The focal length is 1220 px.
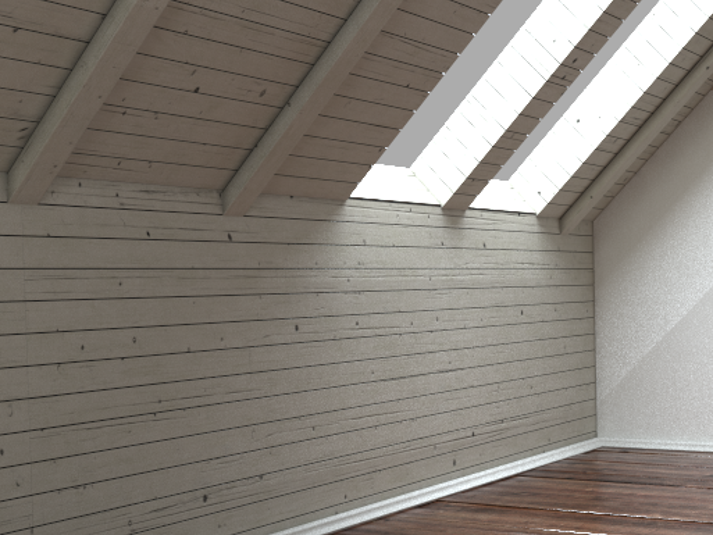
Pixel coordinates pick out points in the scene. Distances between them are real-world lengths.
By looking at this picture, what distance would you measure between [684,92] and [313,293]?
167 cm

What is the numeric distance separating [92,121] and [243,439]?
866 mm

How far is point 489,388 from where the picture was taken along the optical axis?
12.7 feet

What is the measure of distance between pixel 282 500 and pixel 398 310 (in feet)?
2.30

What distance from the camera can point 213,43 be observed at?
2429 millimetres

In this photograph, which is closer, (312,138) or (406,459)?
(312,138)

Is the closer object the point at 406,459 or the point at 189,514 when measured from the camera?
the point at 189,514

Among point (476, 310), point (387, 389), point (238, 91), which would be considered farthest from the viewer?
point (476, 310)

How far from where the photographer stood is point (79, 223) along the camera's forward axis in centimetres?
248

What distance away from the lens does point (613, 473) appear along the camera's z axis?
3.86 metres

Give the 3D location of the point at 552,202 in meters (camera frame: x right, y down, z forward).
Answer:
(0.67, -0.22, 4.16)

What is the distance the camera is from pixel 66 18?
214 cm

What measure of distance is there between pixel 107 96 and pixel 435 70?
991mm

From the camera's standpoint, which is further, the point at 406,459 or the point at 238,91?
the point at 406,459

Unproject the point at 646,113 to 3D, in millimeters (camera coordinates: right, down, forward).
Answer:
(980, -520, 4090)

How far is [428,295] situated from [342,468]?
636mm

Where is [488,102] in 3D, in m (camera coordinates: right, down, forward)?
(0.38, -0.48, 3.55)

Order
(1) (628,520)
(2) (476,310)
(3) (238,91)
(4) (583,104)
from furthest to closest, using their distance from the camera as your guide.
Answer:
(4) (583,104) > (2) (476,310) > (1) (628,520) > (3) (238,91)

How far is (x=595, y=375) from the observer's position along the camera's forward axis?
4545 mm

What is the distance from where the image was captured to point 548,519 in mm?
3171

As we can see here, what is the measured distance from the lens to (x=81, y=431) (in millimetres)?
2465

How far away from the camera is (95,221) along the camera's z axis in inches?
99.1

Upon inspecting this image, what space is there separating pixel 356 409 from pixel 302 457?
0.26 m
